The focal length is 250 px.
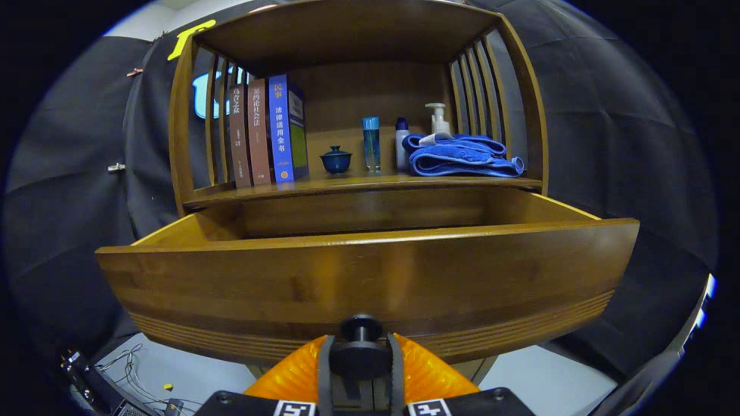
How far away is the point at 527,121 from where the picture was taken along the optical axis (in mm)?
301

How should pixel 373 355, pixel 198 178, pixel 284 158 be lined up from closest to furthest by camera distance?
pixel 373 355 → pixel 284 158 → pixel 198 178

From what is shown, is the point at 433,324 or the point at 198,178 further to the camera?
the point at 198,178

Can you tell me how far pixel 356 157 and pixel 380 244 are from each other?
52.6 centimetres

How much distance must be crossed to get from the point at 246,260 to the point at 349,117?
56.1cm

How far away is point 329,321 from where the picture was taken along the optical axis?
0.139 m

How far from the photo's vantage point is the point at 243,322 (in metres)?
0.139

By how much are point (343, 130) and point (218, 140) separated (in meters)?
0.309

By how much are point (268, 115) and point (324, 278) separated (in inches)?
17.77

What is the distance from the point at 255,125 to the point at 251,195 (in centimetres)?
23.9

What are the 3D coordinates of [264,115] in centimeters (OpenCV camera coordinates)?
(-20.7, -22.2, 43.5)

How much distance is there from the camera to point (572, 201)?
65.3cm

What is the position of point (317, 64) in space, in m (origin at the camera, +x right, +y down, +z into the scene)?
(-0.138, -0.462, 0.562)

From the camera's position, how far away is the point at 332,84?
0.579m

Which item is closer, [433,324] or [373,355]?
[373,355]

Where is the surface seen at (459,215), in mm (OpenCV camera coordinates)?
(157, 12, 415)

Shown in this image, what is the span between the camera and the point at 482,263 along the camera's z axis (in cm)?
13.4

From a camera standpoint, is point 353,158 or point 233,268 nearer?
point 233,268

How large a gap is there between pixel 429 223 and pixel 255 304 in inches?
13.08

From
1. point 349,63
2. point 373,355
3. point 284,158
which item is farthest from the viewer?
point 349,63

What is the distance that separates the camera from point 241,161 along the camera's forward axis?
1.466 feet

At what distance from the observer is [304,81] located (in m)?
0.573

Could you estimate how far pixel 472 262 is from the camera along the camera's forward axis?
0.438 ft
